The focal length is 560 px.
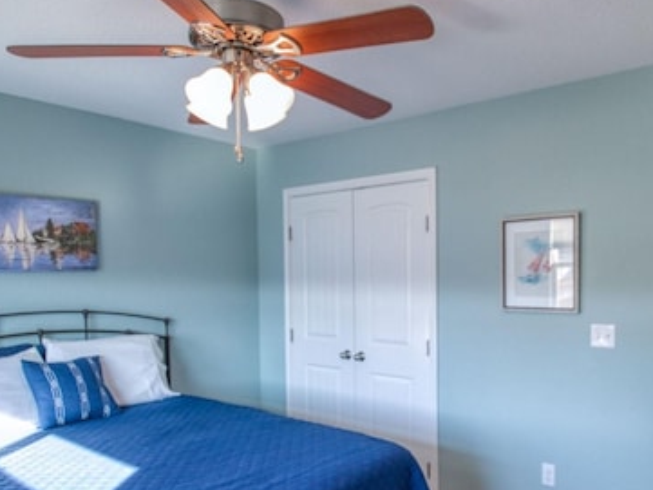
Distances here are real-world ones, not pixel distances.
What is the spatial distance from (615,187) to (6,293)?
3.29 m

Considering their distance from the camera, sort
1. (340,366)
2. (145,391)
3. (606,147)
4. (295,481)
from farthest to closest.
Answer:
1. (340,366)
2. (145,391)
3. (606,147)
4. (295,481)

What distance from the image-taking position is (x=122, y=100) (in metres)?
3.40

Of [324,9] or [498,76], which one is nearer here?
[324,9]

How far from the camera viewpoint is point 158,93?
3.25 metres

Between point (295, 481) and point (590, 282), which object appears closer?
point (295, 481)

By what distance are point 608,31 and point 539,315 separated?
1411mm

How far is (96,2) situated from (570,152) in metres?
2.21

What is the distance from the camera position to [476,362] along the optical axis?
3161 mm

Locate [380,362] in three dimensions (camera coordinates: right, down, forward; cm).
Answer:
(37, 79, 366)

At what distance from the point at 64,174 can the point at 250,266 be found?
56.9 inches

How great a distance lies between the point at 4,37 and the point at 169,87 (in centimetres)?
76

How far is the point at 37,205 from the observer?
134 inches

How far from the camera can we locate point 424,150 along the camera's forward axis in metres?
3.49

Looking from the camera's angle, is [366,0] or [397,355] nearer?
[366,0]

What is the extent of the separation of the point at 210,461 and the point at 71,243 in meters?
1.85

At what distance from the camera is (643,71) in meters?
2.63

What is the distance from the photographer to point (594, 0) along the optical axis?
2037mm

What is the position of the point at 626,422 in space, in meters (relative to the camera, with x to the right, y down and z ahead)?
(1.51, 0.89, 2.56)

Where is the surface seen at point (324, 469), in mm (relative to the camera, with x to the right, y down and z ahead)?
(-4, 881, 2114)

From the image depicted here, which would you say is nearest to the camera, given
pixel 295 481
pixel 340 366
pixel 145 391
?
pixel 295 481

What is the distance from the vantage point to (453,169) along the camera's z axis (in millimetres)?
3340

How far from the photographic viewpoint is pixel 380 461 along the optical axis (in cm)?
222
